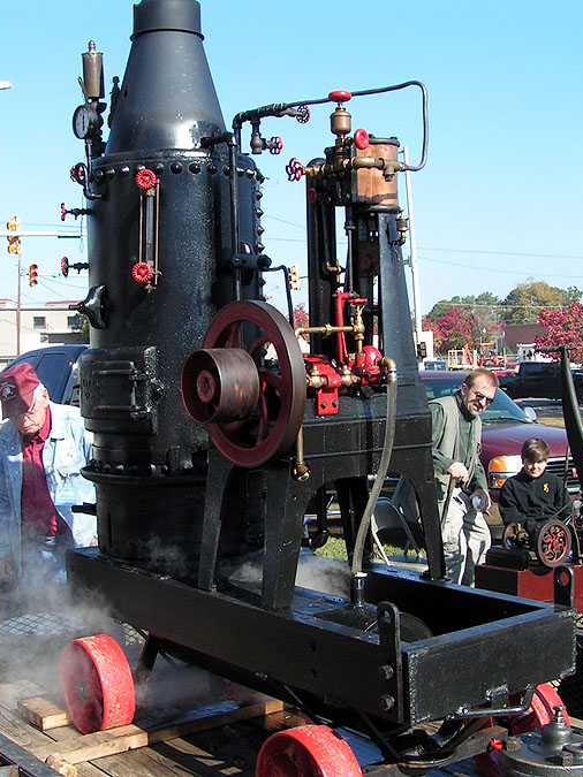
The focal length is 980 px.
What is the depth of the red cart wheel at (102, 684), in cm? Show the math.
Edge pixels: (97, 634), (97, 732)
Real span: about 34.7 cm
Apparent span = 732 - 634 = 98 px
Distance = focal length * real span / apparent span = 980 * 34.7 / 98 = 347.0 cm
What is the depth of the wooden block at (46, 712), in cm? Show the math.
Edge pixels: (20, 700), (64, 726)
Real span: about 19.2 cm
Apparent span = sqrt((64 - 20)^2 + (726 - 700)^2) = 51 px
Distance = focal length * real span / apparent span = 980 * 19.2 / 51 = 368.9 cm
